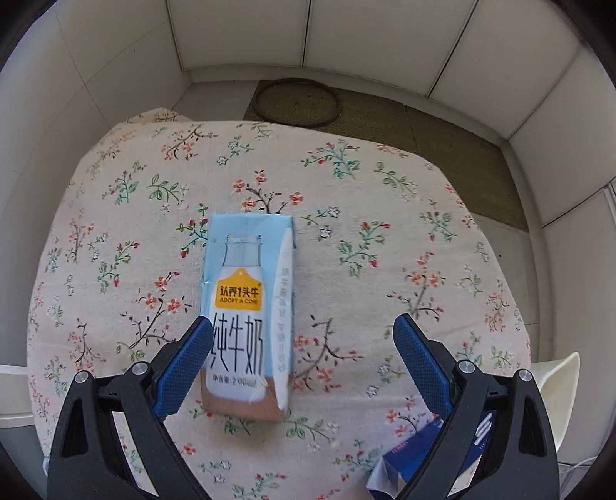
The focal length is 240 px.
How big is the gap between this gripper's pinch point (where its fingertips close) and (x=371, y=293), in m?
0.058

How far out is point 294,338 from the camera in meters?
0.147

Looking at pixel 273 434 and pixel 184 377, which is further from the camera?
pixel 273 434

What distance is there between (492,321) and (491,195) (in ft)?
2.001

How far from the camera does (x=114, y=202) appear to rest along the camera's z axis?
165 millimetres

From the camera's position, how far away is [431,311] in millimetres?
165

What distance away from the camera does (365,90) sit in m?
0.606

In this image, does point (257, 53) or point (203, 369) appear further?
point (257, 53)

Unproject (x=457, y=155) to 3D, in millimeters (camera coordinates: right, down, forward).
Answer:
(484, -310, 584)

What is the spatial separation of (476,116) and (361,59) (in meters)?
0.447

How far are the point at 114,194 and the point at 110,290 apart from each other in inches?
3.69

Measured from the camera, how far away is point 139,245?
0.503 feet

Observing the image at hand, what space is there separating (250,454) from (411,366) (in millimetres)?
135

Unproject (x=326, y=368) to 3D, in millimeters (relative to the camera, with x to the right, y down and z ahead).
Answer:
(15, 76, 144)

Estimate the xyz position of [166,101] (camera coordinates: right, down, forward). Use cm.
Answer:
(-41.4, -46.3, 52.0)

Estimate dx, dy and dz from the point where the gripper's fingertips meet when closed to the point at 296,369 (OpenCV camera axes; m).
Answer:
(-0.006, 0.039, 0.013)

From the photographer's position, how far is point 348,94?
616mm

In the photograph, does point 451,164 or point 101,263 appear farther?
point 451,164

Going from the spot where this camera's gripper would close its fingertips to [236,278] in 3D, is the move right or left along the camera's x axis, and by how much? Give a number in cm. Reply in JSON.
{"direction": "left", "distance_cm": 3.7}

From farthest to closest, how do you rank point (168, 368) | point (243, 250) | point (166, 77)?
point (166, 77), point (243, 250), point (168, 368)

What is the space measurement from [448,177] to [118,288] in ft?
2.372

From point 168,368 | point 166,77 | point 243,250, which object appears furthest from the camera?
point 166,77

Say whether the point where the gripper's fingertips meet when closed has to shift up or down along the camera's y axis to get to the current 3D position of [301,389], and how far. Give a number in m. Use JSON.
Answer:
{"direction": "down", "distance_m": 0.054}

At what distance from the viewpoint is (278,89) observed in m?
0.599

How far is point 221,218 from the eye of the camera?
0.437 ft

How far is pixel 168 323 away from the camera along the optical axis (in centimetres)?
13.9

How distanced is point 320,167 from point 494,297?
0.212 metres
